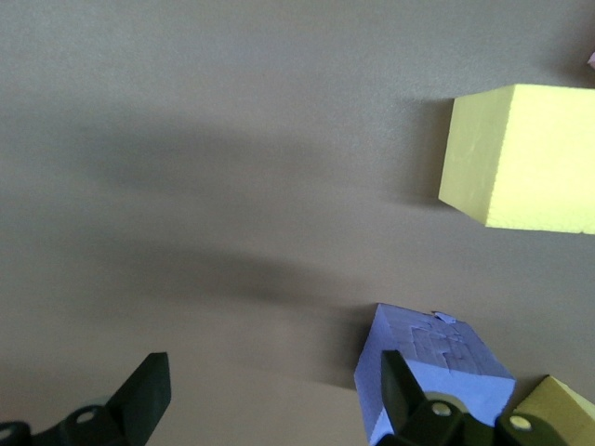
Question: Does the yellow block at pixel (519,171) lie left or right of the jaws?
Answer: Pretty sure it's right.

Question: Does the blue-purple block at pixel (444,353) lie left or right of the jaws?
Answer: Pretty sure it's right.

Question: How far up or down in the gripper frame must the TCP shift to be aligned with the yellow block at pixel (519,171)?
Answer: Offset is 8.3 centimeters up.

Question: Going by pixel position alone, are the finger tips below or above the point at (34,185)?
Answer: The finger tips appear below the point at (34,185) in the camera image.

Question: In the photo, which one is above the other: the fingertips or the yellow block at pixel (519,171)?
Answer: In the photo, the yellow block at pixel (519,171) is above the fingertips.

